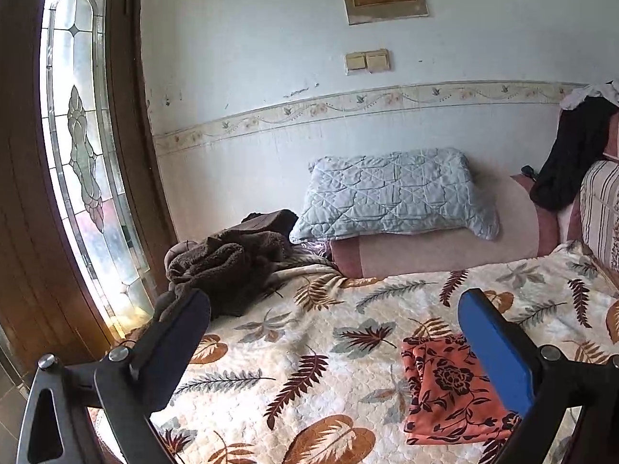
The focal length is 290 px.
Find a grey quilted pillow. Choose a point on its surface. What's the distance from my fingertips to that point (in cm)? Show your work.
Where the fingertips would meet: at (331, 282), depth ≈ 13.1 cm
Grey quilted pillow: at (419, 191), depth ≈ 86.6 cm
Ahead = object depth − fingertip depth = 86.6 − 13.1 = 73.5 cm
Right of the fingertips ≈ 26.7 cm
Down from the fingertips ≈ -8.1 cm
Distance = √(ahead² + right² + down²) = √(73.5² + 26.7² + (-8.1)²) = 78.6 cm
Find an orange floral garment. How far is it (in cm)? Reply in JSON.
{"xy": [457, 405], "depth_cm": 35.0}
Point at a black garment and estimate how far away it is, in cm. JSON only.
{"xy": [571, 156], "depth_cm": 74.0}
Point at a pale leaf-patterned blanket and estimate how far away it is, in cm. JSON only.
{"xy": [291, 399], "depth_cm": 47.6}
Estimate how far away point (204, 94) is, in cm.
119.8
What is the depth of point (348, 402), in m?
0.465
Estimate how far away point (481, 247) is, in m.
0.856
